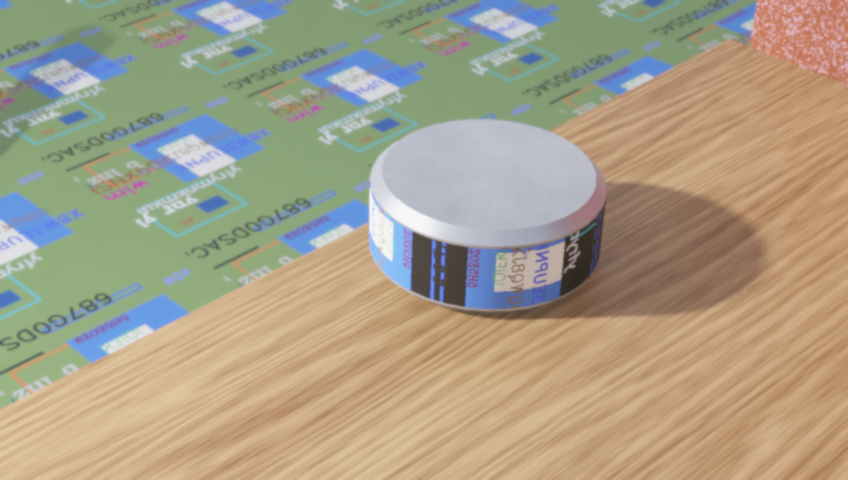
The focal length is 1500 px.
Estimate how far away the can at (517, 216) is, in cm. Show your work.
Actual size ~ 8.3 cm
Opposite edges: (369, 213), (603, 219)
Apparent size = sqrt((603 - 369)**2 + (219 - 213)**2) = 234 px
Depth = focal length * actual size / apparent size = 1500 * 8.3 / 234 = 53.2 cm
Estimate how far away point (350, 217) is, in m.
1.898
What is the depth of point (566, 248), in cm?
51.4
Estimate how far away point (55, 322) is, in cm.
169.6
